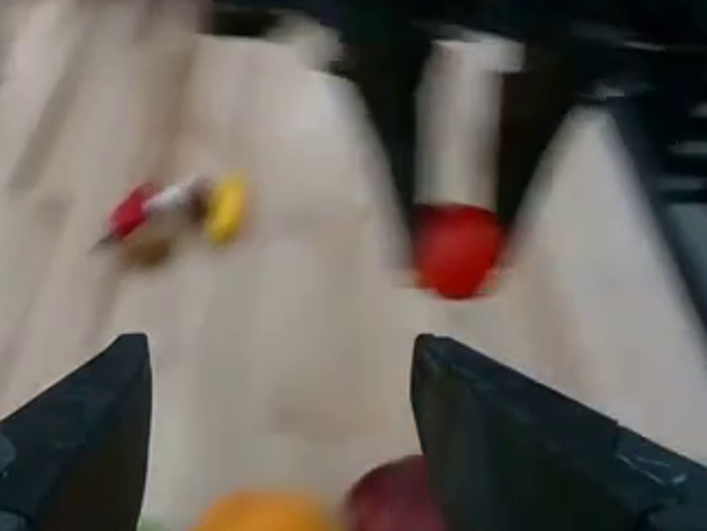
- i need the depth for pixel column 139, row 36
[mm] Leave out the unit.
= 557
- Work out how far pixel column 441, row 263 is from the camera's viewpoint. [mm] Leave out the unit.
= 241
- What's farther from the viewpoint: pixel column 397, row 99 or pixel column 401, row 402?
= pixel column 401, row 402
